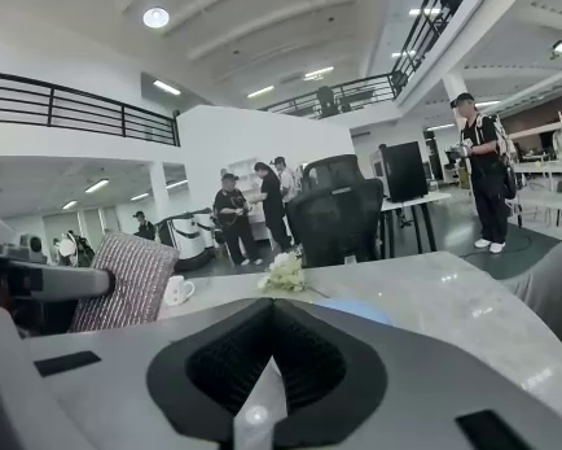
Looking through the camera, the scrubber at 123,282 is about 15.0 cm away.
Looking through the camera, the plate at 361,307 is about 41.7 cm away.
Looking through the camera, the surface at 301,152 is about 366.1 cm away.
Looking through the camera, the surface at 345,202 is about 96.4 cm away.
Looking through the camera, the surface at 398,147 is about 143.3 cm away.
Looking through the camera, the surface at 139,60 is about 296.8 cm away.
